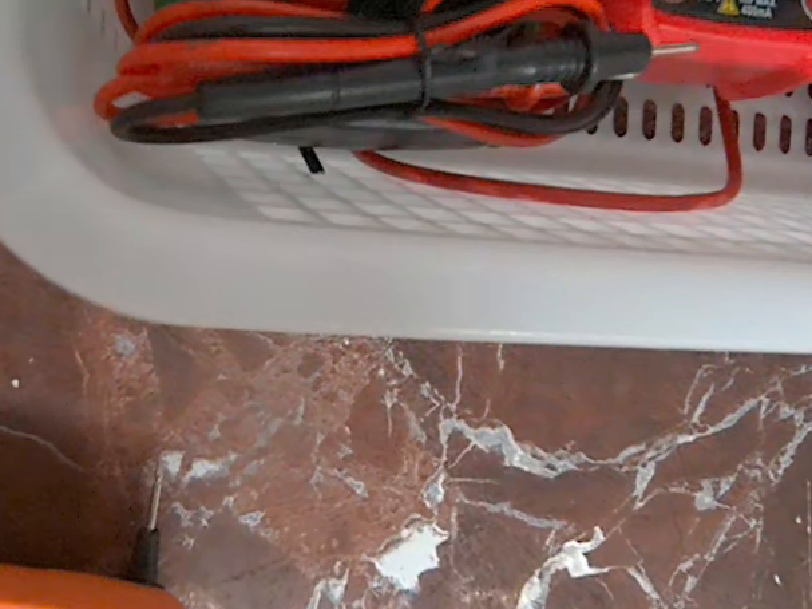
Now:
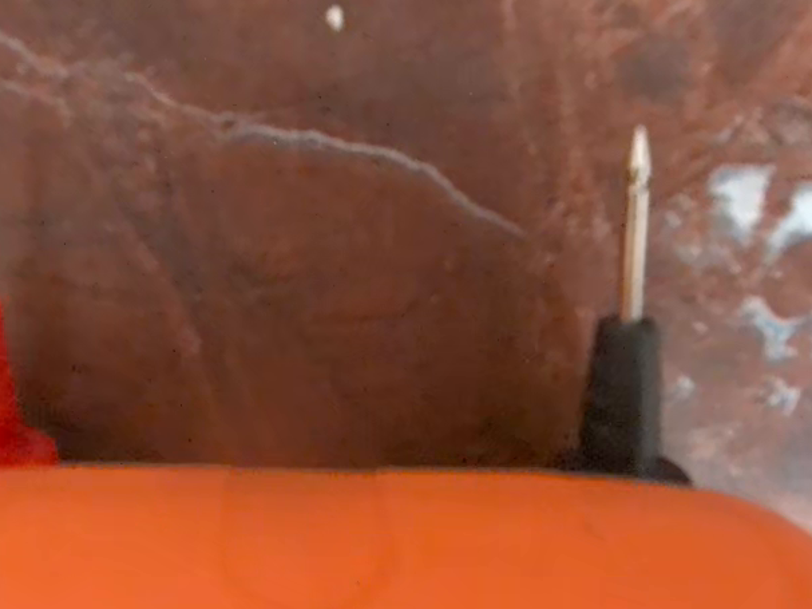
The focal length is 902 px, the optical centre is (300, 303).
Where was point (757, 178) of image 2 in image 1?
[178, 455]
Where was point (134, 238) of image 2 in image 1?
out of view
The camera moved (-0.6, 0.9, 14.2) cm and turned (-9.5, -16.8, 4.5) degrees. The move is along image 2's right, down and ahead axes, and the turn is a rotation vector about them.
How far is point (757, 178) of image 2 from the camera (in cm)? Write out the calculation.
In image 1: (178, 455)
Lens distortion: small, but non-square pixels can throw off triangulation
Depth by eye ≈ 8.7 cm
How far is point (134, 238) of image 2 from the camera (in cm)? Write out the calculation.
In image 1: out of view, so can't triangulate
Depth by eye ≈ 8.8 cm
